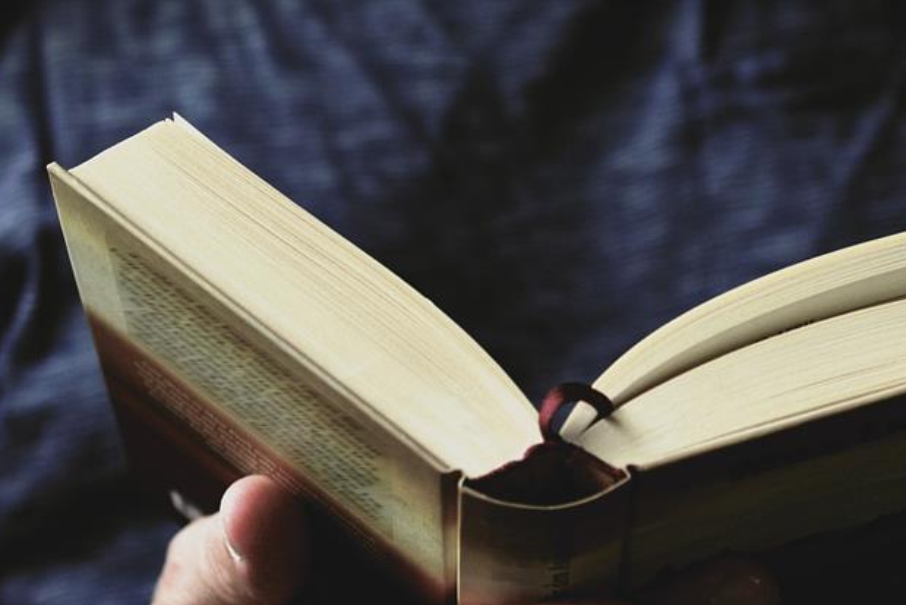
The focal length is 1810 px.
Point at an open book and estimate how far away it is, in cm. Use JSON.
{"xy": [628, 448], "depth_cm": 40.0}
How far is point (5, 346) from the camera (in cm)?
59.1
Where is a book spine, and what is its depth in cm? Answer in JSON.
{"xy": [540, 548], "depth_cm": 40.0}
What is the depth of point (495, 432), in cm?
40.1
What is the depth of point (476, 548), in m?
0.403
